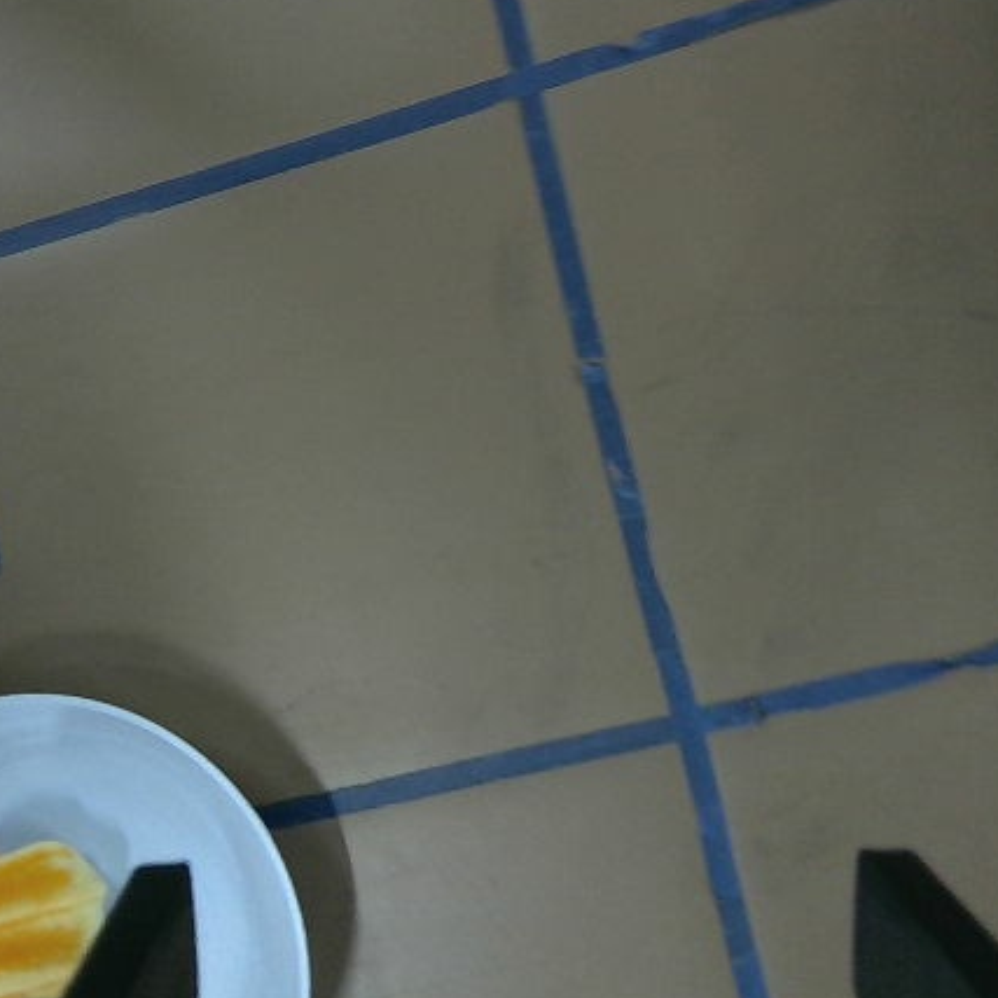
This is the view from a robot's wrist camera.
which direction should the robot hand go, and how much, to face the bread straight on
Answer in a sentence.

The offset is 16.0 cm left and 11.7 cm down.

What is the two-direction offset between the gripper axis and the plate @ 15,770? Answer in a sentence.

In the gripper frame, pointing the fingers straight at the plate @ 15,770 calls for a shift of 17.4 cm left and 7.8 cm down.

